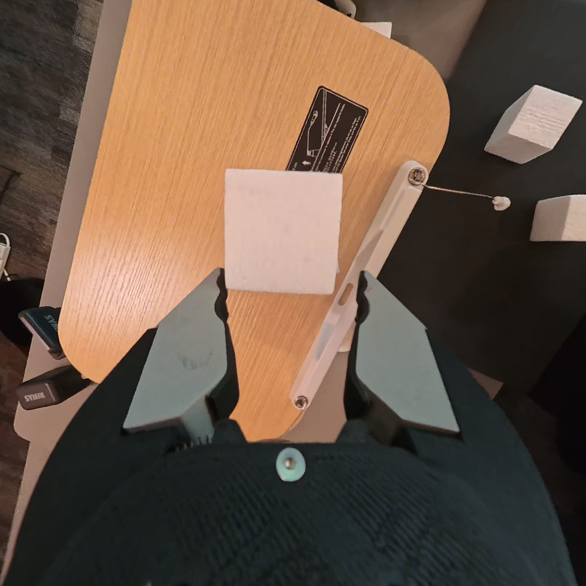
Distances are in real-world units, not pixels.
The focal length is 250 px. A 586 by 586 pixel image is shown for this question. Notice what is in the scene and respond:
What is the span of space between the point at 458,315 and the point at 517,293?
7.7 cm

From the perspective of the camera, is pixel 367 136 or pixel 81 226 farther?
pixel 81 226

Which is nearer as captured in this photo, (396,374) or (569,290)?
(396,374)

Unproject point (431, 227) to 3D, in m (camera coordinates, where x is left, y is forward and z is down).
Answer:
(-0.190, 0.338, -0.090)

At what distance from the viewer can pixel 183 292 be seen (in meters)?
0.211

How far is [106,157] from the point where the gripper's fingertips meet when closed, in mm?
172

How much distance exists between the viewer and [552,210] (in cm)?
28.7

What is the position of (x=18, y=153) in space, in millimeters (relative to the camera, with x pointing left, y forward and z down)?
(1335, 1196, -680)

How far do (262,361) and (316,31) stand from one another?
25.0 centimetres

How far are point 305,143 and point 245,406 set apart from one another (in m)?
0.230

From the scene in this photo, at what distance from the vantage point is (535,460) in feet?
1.062

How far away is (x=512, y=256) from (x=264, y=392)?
1.190 ft

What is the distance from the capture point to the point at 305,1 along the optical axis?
16.4 centimetres

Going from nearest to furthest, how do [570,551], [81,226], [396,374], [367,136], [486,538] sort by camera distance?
[486,538] < [396,374] < [367,136] < [81,226] < [570,551]

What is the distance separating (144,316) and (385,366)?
0.213 meters

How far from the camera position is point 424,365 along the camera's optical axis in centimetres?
7.5

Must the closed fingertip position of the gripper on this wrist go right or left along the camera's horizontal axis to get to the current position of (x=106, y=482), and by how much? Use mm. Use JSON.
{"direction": "left", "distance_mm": 38}

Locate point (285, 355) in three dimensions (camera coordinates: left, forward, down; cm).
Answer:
(0.7, 22.0, 5.6)

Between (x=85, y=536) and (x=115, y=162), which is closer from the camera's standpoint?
(x=85, y=536)

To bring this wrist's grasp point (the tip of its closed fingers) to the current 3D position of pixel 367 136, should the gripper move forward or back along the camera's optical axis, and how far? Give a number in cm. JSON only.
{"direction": "forward", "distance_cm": 2.8}

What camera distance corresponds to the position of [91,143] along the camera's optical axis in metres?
0.378

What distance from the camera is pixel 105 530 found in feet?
0.136

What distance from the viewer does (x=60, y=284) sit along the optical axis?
0.430m

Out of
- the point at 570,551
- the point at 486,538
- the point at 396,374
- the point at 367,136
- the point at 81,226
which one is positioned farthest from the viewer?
the point at 570,551

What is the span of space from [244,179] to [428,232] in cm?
31.9

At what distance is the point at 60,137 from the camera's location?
1161 millimetres

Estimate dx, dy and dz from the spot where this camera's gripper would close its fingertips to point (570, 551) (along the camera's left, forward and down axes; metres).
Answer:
(-0.310, 0.122, 0.304)
